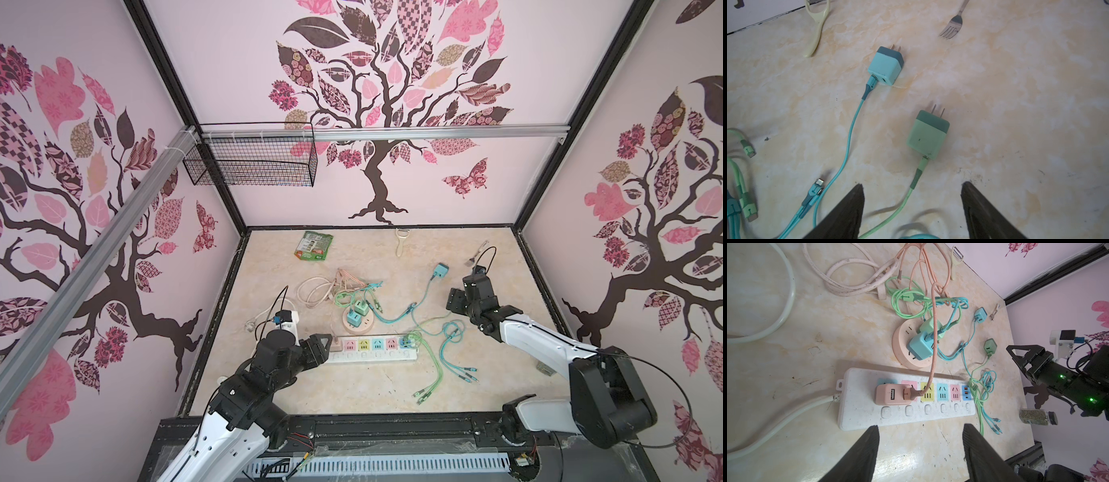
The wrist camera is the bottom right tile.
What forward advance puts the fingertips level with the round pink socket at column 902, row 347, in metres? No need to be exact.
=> 0.17 metres.
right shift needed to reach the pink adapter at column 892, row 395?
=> Nope.
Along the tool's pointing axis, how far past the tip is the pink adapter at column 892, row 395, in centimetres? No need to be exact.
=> Roughly 7 centimetres.
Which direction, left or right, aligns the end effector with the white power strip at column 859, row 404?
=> Left for the white power strip at column 859, row 404.
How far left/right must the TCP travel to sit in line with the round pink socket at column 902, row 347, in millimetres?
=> My estimate is 30 millimetres left.
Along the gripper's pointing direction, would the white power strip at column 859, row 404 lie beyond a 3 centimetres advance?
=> Yep.
